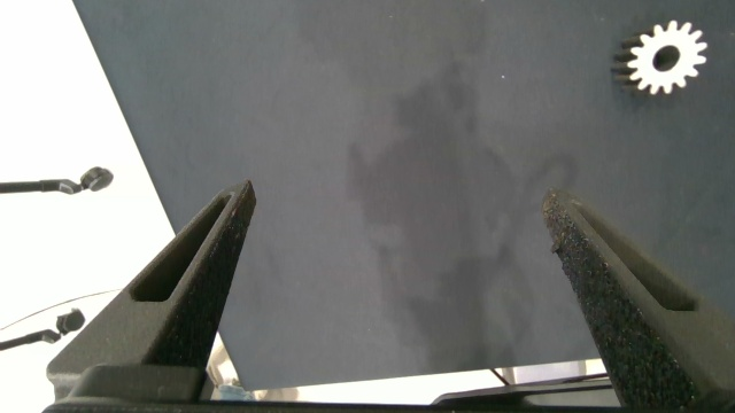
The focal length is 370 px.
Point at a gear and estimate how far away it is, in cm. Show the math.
Location: (659, 57)
Opposite edges: (649, 32), (672, 88)
Size in the image = sqrt((672 - 649)^2 + (88 - 32)^2) = 61 px
True size ≈ 3.8 cm
Distance = focal length * true size / size in the image = 370 * 3.8 / 61 = 23.0 cm
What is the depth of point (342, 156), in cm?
30.7
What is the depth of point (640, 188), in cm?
27.7
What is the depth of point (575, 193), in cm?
28.6
